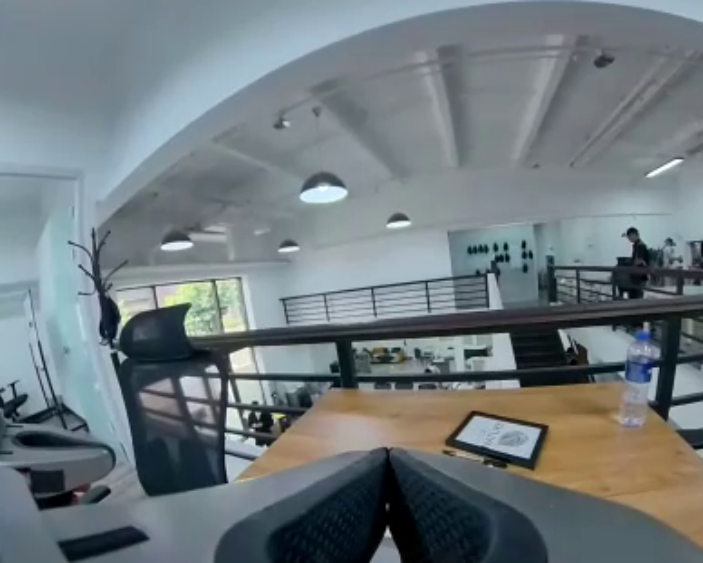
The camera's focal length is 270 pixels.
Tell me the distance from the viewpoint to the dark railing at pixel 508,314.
about 0.83 meters
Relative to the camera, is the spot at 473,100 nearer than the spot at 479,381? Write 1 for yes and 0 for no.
0
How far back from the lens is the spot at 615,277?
about 2.68 meters
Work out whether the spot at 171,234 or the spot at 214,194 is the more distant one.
the spot at 214,194
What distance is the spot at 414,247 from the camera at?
about 6.26 meters
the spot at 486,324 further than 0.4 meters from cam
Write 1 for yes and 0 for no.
1
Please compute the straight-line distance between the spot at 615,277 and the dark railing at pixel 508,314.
about 3.50 meters
